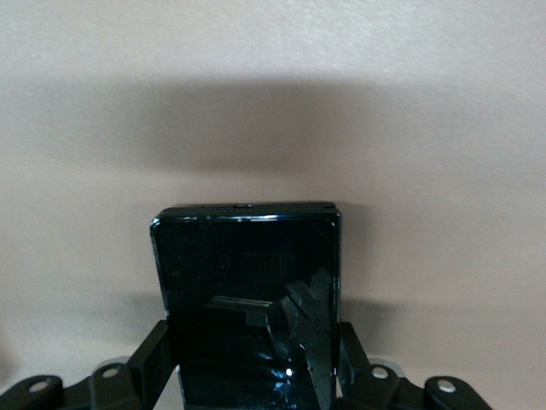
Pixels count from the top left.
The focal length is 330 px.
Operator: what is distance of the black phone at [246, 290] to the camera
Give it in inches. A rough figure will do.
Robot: approx. 5 inches
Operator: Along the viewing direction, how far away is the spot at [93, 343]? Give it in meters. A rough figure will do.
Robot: approx. 0.16 meters
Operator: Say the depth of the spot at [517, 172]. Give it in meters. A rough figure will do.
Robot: approx. 0.12 meters
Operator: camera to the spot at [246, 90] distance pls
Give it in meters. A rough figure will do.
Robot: approx. 0.11 meters
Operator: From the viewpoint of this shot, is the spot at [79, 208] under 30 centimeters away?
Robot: yes
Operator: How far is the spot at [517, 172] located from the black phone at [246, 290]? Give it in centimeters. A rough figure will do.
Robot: approx. 11 centimeters
